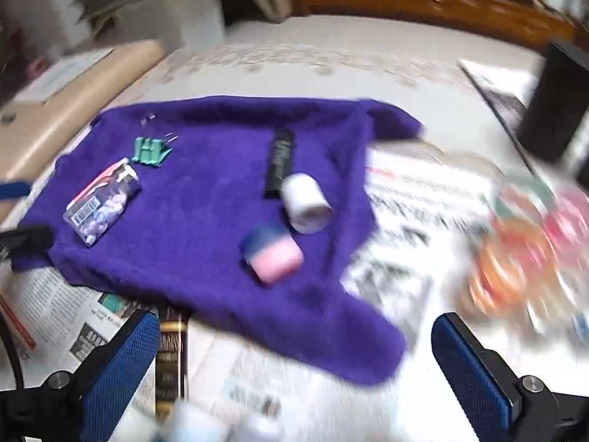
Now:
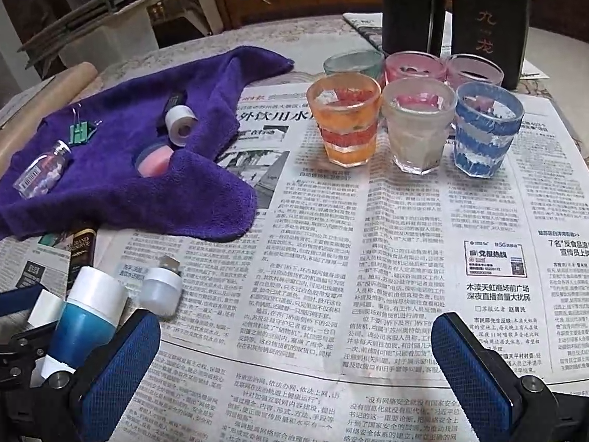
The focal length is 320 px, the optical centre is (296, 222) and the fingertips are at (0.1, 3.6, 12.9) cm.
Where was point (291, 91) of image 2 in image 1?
[425, 175]
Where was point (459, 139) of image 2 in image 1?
[588, 310]
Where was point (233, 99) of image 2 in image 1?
[363, 175]
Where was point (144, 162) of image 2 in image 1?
[259, 256]
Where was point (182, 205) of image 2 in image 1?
[324, 343]
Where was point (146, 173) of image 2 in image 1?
[265, 276]
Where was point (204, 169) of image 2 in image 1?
[359, 317]
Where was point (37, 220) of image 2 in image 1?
[98, 276]
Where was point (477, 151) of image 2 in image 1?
out of view
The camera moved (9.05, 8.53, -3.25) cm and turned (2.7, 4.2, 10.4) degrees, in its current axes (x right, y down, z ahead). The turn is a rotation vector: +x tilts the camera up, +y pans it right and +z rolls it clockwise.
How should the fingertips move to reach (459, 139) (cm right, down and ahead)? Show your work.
Same point in image 1: (588, 310)
Lens distortion: too large to triangulate
Depth: about 18.5 cm
Right of the camera: about 10.6 cm
Down from the camera: about -5.4 cm
From the fingertips = (right, down, depth) - fingertips = (10.6, -5.4, 18.5) - (0.1, 3.6, 12.9) = (10.5, -9.0, 5.6) cm
Would closing now pinch that exact spot? no
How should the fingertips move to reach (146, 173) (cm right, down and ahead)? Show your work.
Same point in image 1: (265, 276)
Lens distortion: significant, but it mostly cancels in the depth
With the camera's turn undone = (265, 276) rotated by (-2.7, -4.2, -10.4) degrees = (253, 299)
Parallax in y = 299 - 173 = 126 px
Pixels from centre = 299 - 222 = 77 px
Depth = (focal length * move down - pixels from centre * move ahead) / parallax = (320 * 8.53 - 77 * (-3.25)) / 126 = (2729.6 - (-250.25)) / 126 = 2979.85 / 126 = 23.6 cm
Right of the camera: about -12.0 cm
Down from the camera: about -4.0 cm
From the fingertips = (right, down, depth) - fingertips = (-12.0, -4.0, 23.6) - (0.1, 3.6, 12.9) = (-12.1, -7.6, 10.7) cm
Would closing now pinch that exact spot? no
